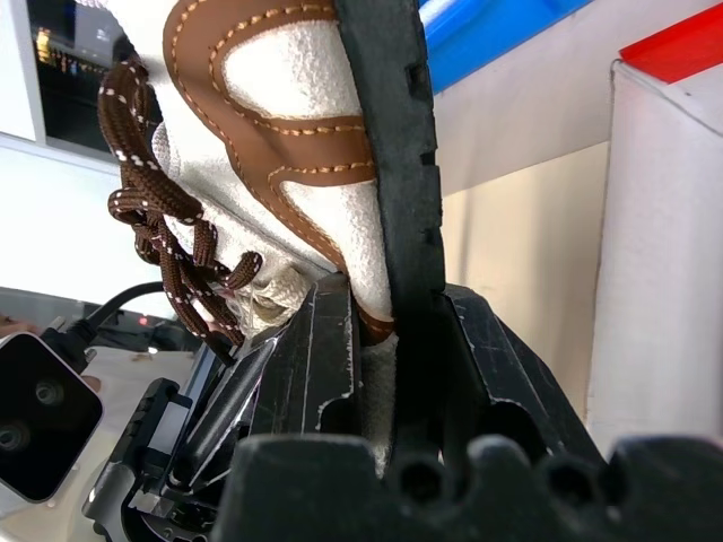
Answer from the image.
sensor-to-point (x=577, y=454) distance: 6 centimeters.
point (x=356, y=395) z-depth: 6 centimeters.
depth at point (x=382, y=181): 8 centimeters.
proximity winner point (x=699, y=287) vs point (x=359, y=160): Point (x=359, y=160).
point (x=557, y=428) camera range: 6 centimeters.
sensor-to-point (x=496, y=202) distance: 30 centimeters.
